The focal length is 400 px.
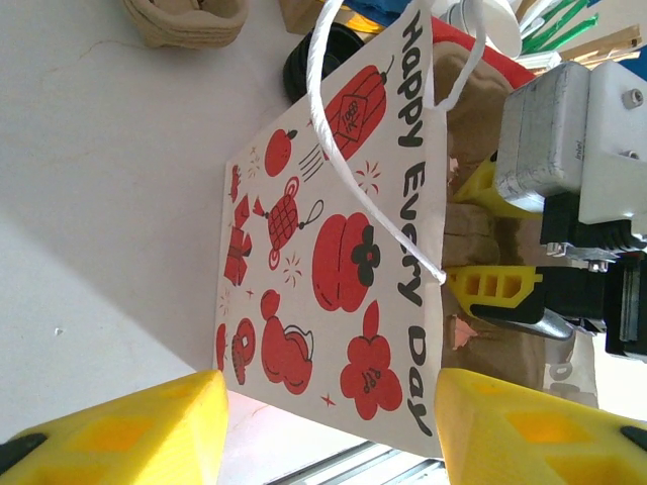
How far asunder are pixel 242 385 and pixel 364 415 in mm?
137

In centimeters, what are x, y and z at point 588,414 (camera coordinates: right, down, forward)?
(4.6, 3.0, 6.8)

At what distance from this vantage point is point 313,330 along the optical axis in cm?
20.1

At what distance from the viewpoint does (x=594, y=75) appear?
115 millimetres

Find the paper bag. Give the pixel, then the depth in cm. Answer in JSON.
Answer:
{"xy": [334, 253], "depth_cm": 19.4}

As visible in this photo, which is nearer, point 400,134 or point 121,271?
point 400,134

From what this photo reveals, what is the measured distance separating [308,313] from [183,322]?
0.591 ft

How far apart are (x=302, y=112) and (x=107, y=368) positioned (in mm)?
244

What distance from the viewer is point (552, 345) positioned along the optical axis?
21.4 centimetres

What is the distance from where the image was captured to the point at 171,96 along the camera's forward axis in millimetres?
372

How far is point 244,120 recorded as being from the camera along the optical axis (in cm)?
41.2

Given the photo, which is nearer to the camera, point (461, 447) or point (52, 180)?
point (461, 447)

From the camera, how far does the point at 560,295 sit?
0.16 m

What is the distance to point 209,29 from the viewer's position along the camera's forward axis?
0.33 meters

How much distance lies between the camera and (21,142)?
0.30 metres

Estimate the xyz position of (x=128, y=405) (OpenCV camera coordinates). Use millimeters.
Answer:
(-37, 31, 74)

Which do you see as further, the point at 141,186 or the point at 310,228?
the point at 141,186

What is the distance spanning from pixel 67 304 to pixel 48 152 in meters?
0.12
